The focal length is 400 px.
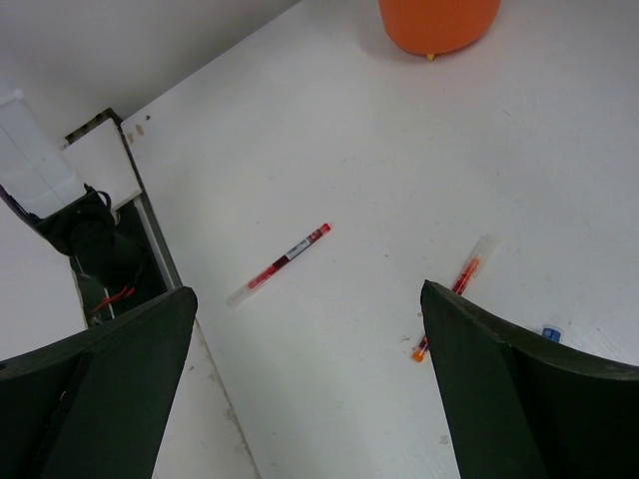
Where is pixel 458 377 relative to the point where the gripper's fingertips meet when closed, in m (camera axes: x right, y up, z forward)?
(0.044, -0.019, -0.039)

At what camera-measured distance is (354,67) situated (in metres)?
0.540

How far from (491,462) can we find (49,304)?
0.591 metres

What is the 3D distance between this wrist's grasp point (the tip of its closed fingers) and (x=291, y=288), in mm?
282

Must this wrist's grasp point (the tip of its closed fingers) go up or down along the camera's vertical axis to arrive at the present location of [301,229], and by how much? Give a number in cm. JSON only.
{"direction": "up", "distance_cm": 3.5}

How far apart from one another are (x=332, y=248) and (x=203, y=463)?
24.8 centimetres

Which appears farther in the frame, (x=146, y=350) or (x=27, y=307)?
(x=27, y=307)

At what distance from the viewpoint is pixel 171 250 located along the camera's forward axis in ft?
1.637

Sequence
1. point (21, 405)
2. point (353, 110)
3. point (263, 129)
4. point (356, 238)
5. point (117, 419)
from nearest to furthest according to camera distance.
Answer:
point (21, 405), point (117, 419), point (356, 238), point (353, 110), point (263, 129)

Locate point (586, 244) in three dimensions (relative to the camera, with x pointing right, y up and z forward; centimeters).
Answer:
(24.4, -0.2, 35.9)

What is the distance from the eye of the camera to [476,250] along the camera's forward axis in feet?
1.269

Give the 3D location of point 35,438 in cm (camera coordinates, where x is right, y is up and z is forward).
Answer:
(-4.9, -3.4, 6.7)

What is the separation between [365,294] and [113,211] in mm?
387

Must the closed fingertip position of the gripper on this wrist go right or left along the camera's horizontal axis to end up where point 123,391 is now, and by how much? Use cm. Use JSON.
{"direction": "left", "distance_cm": 4.3}

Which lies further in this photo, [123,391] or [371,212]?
[371,212]

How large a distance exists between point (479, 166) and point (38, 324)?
582 millimetres

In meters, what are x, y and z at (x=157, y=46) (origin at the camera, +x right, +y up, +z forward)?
(-0.263, 0.314, 0.626)

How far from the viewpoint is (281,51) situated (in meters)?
0.600

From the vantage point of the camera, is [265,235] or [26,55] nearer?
[265,235]

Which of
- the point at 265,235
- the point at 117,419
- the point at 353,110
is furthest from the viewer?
the point at 353,110

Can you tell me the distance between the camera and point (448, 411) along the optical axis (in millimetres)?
120

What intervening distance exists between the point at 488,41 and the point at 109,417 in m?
0.563

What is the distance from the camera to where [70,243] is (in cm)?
39.4

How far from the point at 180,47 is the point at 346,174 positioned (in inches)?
15.56

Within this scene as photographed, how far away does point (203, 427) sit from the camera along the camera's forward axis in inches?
15.42

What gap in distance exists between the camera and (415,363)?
14.17 inches

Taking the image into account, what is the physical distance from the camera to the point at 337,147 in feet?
1.611
